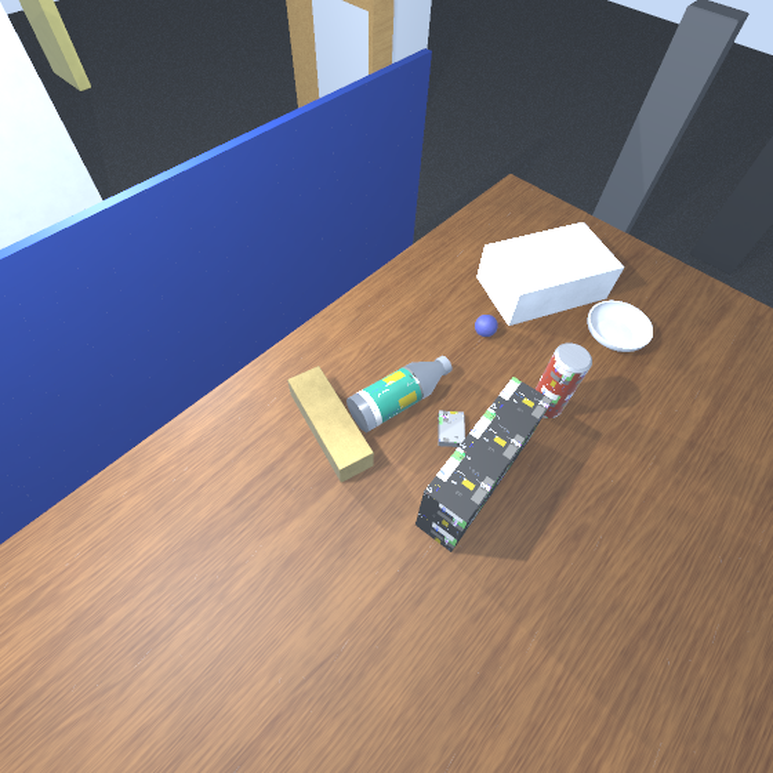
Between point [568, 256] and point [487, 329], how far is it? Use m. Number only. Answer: 0.207
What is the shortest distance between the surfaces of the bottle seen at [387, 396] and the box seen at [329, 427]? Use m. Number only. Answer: 0.011
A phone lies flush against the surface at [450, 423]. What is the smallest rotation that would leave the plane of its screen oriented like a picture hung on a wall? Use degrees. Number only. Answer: 90
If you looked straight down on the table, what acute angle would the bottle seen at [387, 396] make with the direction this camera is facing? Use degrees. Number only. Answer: 52
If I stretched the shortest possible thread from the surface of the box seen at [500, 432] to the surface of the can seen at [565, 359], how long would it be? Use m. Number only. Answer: 0.053
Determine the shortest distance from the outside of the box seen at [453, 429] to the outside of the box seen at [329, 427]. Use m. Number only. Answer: 0.105
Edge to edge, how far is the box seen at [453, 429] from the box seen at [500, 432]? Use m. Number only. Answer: 0.012
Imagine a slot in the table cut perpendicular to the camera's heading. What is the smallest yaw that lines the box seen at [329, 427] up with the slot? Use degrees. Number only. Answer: 59
